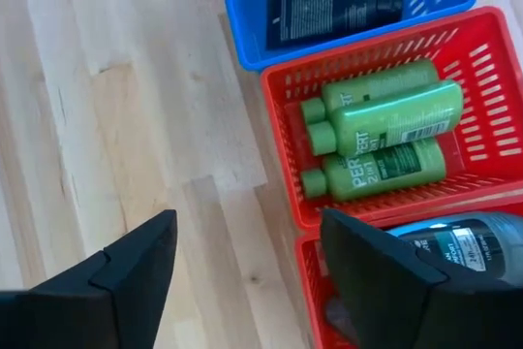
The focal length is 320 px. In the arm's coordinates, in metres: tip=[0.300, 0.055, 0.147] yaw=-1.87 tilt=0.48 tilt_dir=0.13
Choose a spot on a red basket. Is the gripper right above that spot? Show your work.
Red basket: pixel (499, 58)
Going straight down, the gripper lands at: (279, 210)
Error right in the picture ≈ 0.141 m
Error up in the picture ≈ 0.098 m
Picture right, in the arm's axes = (cos(yaw), sin(yaw)) = (cos(-1.87), sin(-1.87)) = (-0.295, -0.956)
Picture up, in the arm's axes = (-sin(yaw), cos(yaw)) = (0.956, -0.295)
Move = error right × picture right + error up × picture up = 0.141 × (-0.295, -0.956) + 0.098 × (0.956, -0.295) = (0.052, -0.164) m
New position = tip + move = (0.300, 0.055) + (0.052, -0.164) = (0.352, -0.109) m
Distance to move = √(0.052² + (-0.164)²) = 0.172 m
Lined up (within 0.02 m)? 0.172 ≥ 0.02, so no
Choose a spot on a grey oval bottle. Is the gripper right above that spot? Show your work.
Grey oval bottle: pixel (465, 241)
Going straight down, the gripper lands at: (279, 210)
Error right in the picture ≈ 0.107 m
Error up in the picture ≈ -0.014 m
Picture right, in the arm's axes = (cos(yaw), sin(yaw)) = (cos(-1.87), sin(-1.87)) = (-0.295, -0.956)
Picture up, in the arm's axes = (-sin(yaw), cos(yaw)) = (0.956, -0.295)
Move = error right × picture right + error up × picture up = 0.107 × (-0.295, -0.956) + (-0.014) × (0.956, -0.295) = (-0.045, -0.098) m
New position = tip + move = (0.300, 0.055) + (-0.045, -0.098) = (0.255, -0.043) m
Distance to move = √((-0.045)² + (-0.098)²) = 0.108 m
Lined up (within 0.02 m)? 0.108 ≥ 0.02, so no
